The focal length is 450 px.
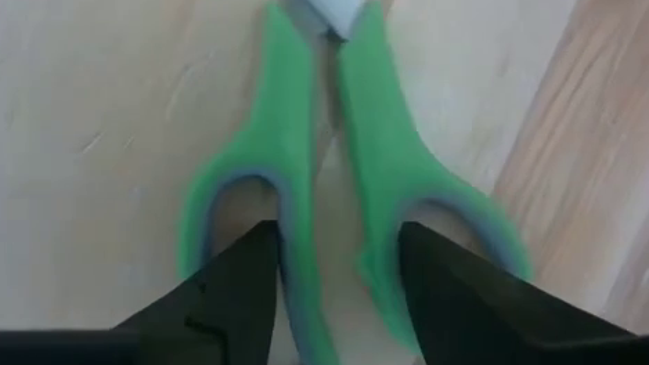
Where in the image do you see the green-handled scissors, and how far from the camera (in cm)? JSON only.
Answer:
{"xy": [385, 137], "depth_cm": 10.9}

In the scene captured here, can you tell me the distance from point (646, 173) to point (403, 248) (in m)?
0.077

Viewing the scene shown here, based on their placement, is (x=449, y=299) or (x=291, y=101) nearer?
(x=449, y=299)

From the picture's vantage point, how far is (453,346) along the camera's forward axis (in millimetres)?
80

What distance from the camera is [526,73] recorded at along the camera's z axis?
0.390 feet

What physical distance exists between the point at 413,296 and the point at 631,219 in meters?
0.075

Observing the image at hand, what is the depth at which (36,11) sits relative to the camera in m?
0.098

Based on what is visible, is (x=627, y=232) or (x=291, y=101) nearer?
(x=291, y=101)

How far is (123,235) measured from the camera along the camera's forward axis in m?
0.108

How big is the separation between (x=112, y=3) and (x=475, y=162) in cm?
9.8

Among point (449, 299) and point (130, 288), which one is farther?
point (130, 288)

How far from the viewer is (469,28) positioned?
115 millimetres

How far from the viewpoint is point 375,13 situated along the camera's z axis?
0.108 meters

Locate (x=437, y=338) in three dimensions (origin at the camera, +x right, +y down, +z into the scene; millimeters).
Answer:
(21, 29, 87)

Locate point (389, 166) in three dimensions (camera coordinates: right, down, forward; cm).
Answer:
(1.5, -0.4, 11.0)

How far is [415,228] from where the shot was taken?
0.336ft

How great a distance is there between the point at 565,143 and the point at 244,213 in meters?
0.086

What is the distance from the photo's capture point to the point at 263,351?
89mm
